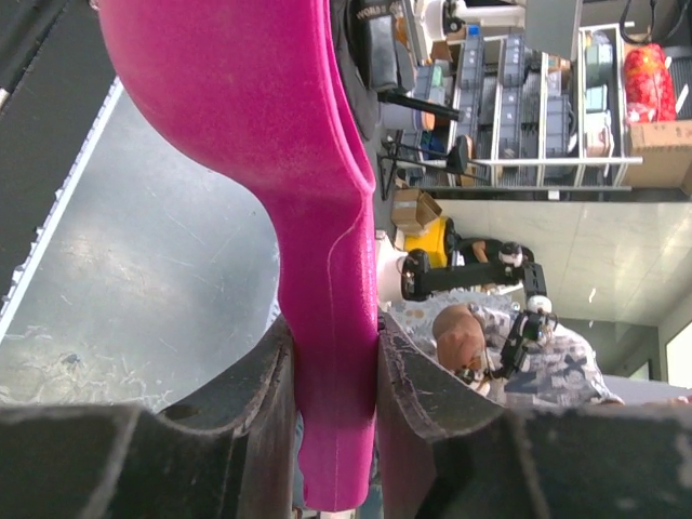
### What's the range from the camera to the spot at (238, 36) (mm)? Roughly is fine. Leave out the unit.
80

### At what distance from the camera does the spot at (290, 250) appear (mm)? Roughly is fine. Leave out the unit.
105

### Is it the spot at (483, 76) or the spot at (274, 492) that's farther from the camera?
spot at (483, 76)

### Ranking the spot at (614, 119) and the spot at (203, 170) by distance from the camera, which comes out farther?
spot at (614, 119)

